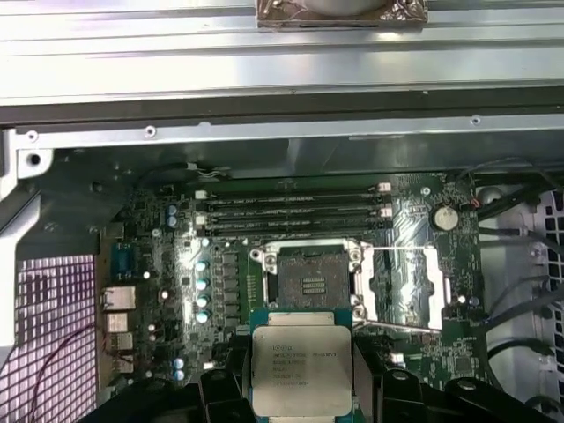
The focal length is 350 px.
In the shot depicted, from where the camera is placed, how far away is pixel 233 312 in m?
0.284

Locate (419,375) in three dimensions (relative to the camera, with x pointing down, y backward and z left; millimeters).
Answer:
(133, -290, -117)

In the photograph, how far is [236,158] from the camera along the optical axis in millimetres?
227

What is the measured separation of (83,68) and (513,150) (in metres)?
0.359

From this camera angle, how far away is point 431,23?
0.329m

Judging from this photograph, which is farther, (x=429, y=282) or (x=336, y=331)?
(x=429, y=282)

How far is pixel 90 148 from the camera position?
149 mm

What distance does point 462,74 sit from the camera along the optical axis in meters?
0.325

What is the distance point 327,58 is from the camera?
12.82 inches

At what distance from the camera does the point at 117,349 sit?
27.1 centimetres

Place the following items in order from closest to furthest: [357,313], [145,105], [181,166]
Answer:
[145,105] → [181,166] → [357,313]

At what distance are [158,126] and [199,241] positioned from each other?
158 millimetres

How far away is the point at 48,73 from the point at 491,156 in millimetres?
382

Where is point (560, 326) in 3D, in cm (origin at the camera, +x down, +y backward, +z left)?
(9.4, -29.4, -23.8)

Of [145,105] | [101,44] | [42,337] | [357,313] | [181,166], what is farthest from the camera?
[101,44]

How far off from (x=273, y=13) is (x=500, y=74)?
0.724 ft

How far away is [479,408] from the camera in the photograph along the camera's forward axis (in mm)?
94

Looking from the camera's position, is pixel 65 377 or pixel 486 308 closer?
pixel 65 377

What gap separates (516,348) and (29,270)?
1.221 feet

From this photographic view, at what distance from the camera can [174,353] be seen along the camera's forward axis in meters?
0.287

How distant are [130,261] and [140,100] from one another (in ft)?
0.591

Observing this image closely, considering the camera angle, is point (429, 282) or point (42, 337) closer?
point (42, 337)

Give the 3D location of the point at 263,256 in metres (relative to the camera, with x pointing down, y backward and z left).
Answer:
(0.033, -0.289, 0.014)
